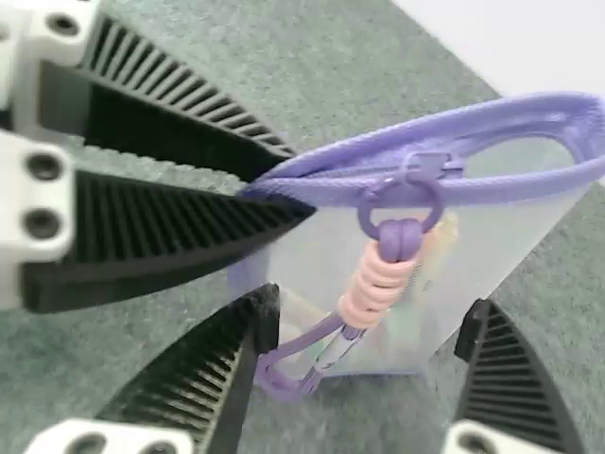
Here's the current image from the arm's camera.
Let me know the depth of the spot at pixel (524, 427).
Approximately 8.0 centimetres.

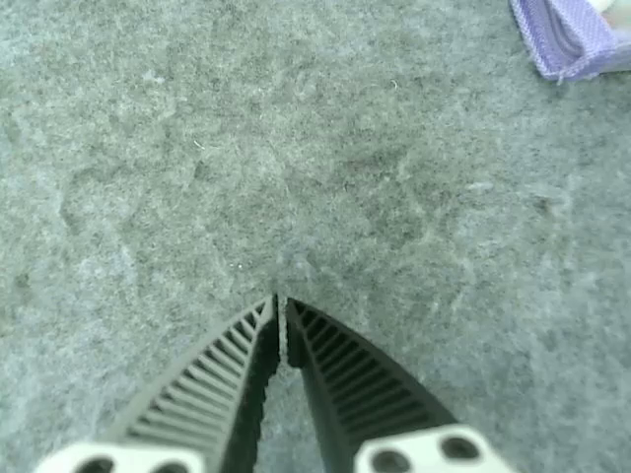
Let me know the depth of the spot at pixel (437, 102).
Approximately 17.4 centimetres.

